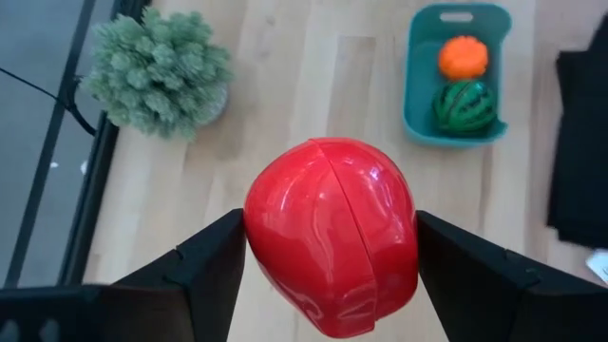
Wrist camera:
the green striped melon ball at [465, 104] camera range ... 31 cm
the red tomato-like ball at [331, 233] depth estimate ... 8 cm
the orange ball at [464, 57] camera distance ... 34 cm
